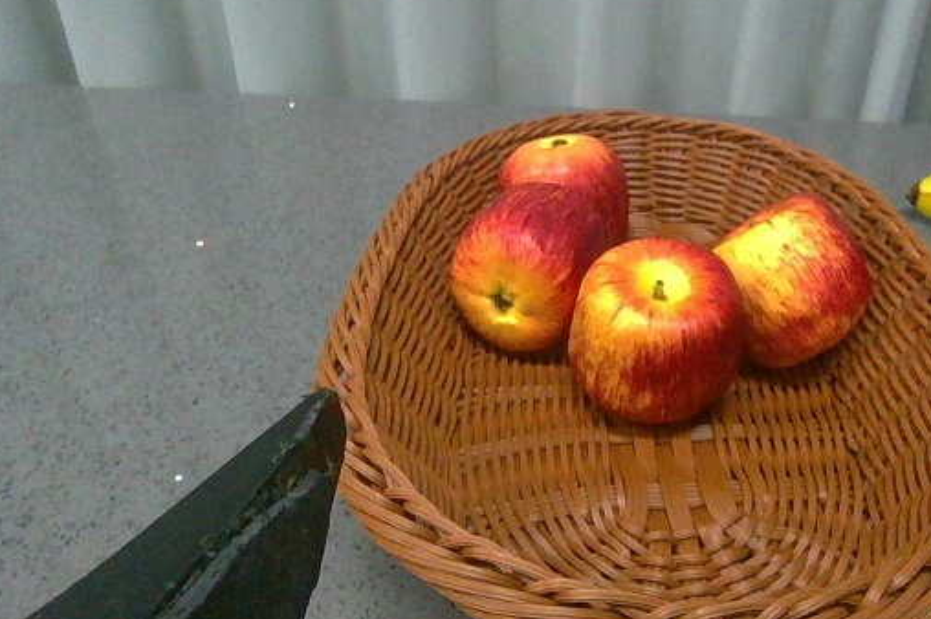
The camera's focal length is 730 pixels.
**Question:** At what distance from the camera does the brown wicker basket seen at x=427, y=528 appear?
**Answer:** 183 millimeters.

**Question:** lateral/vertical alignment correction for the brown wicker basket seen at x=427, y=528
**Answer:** Move 45 millimeters left and 83 millimeters down to align with the brown wicker basket seen at x=427, y=528.

